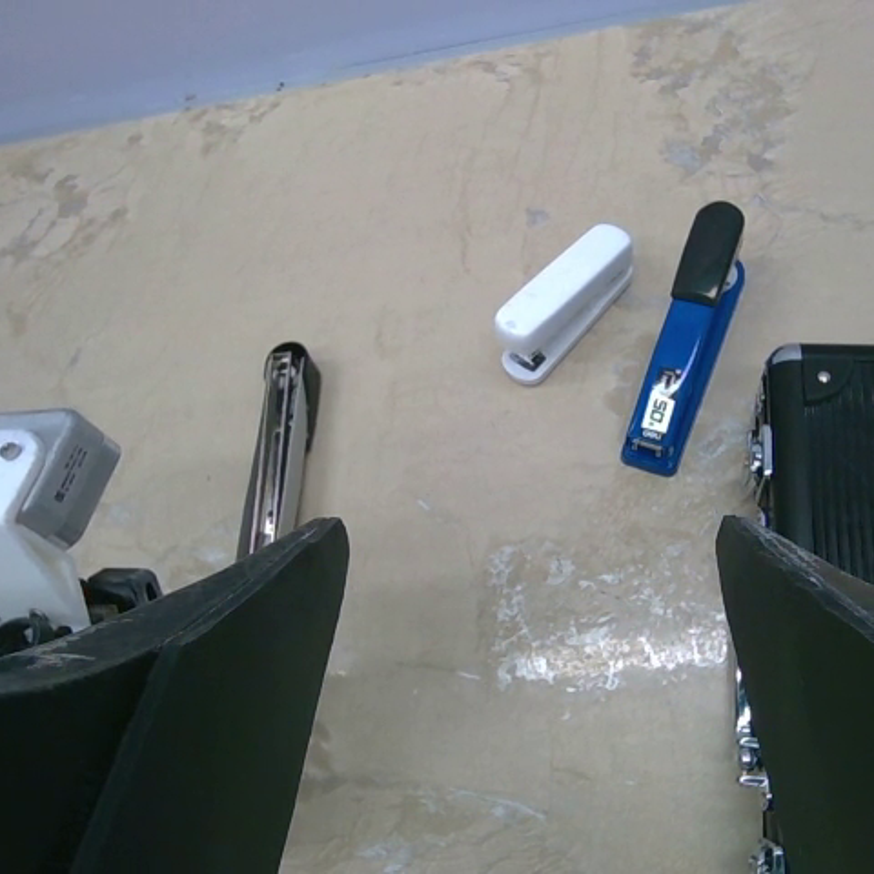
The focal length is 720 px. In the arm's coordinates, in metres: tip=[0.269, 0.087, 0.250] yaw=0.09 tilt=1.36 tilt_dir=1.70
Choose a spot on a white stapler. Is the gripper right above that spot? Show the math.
White stapler: at (547, 317)
Going straight down, the gripper lands at: (612, 699)
Error right in the image ~ -0.023 m
Error up in the image ~ 0.193 m
Image right, in the arm's axes = (cos(yaw), sin(yaw)) = (cos(0.09), sin(0.09)) = (0.996, 0.090)
Image up, in the arm's axes = (-sin(yaw), cos(yaw)) = (-0.090, 0.996)
Move = error right * image right + error up * image up = -0.023 * (0.996, 0.090) + 0.193 * (-0.090, 0.996) = (-0.040, 0.190) m
Goal = tip + move = (0.269, 0.087) + (-0.040, 0.190) = (0.229, 0.277) m
Length of the move = sqrt((-0.040)**2 + 0.190**2) = 0.194 m
Lined up (within 0.02 m)? 0.194 >= 0.02, so no
